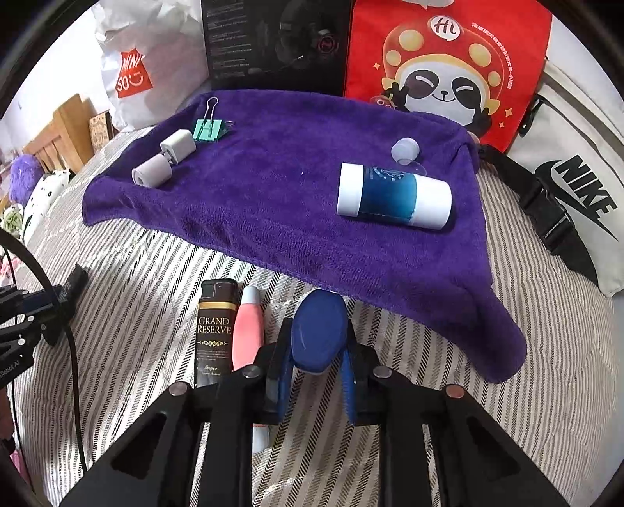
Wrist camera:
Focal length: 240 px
> I want to know how far the grey roll at <151, 171> is from the camera. [centimetres] Number only.
16.3
> which one closer to camera, the green binder clip at <210, 128> or the purple towel at <272, 211>?
purple towel
> I'm trying to figure out if the pink tube at <249, 330> or the white charger at <178, 146> is closer to the camera. Which?
pink tube
> Say the depth of the blue oval case at <318, 330>. [centimetres] Number only.
9.4
